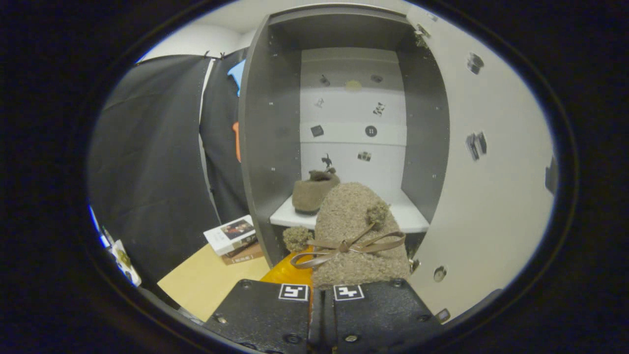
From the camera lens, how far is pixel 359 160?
0.503 meters

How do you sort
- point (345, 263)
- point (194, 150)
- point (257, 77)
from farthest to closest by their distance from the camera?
point (194, 150), point (257, 77), point (345, 263)

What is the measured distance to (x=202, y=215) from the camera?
0.816m

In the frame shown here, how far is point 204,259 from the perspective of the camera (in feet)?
1.629

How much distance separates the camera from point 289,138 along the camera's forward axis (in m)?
0.430

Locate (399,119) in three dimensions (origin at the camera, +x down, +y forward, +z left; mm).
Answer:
(-224, 435, -264)

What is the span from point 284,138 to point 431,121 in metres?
0.373

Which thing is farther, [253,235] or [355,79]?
[253,235]

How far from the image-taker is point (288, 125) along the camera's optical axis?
0.414m

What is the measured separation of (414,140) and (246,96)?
43.7 centimetres

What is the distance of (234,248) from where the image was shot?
52.1 centimetres

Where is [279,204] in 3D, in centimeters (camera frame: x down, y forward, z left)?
(7.4, 39.1, 10.1)

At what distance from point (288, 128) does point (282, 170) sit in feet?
0.450

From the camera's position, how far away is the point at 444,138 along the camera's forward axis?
8.99 inches

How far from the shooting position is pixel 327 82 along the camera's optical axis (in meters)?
0.447

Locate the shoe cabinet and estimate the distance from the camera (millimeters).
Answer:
(269,123), 313 millimeters

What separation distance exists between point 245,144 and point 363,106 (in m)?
0.395

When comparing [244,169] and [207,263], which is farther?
[207,263]
